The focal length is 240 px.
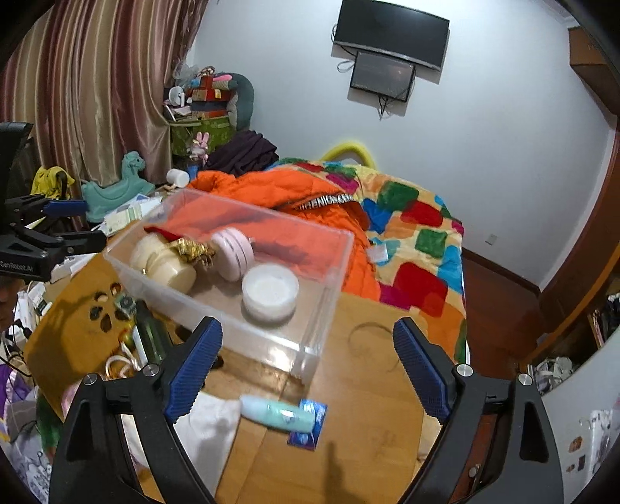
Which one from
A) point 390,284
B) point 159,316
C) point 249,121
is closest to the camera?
point 159,316

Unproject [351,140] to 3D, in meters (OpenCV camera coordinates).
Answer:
(0.338, -0.857, 1.589)

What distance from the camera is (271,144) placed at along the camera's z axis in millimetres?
1138

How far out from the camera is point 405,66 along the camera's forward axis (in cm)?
106.4

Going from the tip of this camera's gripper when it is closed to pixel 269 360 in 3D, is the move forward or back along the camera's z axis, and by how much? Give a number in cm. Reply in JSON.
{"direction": "forward", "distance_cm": 8.7}

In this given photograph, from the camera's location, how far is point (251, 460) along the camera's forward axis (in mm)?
153

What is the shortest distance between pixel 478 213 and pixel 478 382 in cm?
196.6

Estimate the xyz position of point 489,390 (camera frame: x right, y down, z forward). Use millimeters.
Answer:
(62, 45, 53)

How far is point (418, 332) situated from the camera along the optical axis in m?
0.09

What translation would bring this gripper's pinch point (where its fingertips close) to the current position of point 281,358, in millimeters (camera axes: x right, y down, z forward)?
(-22, 53, 69)

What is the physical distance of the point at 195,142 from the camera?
103.7 cm

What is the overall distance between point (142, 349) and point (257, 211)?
21.1 cm

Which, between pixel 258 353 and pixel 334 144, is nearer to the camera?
pixel 258 353

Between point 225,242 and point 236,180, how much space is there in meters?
0.27

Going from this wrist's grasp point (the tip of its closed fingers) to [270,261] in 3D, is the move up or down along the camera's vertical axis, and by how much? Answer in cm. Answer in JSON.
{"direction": "up", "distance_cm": 3.1}

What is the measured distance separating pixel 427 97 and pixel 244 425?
1.81 metres

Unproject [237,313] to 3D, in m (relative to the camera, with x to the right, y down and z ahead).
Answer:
(-0.079, 0.065, 0.266)

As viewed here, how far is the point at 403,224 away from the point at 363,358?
607 millimetres

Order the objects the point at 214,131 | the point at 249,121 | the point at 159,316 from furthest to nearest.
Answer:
the point at 249,121 > the point at 214,131 > the point at 159,316

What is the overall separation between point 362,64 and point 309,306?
1.62 meters

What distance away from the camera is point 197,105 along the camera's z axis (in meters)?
1.42

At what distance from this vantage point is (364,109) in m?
1.41

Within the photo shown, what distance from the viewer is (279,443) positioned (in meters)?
0.17

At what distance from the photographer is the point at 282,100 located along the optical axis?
1.55 m

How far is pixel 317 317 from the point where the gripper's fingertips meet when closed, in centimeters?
14.1

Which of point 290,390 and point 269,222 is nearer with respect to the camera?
point 290,390

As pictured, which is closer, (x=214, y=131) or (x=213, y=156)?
(x=213, y=156)
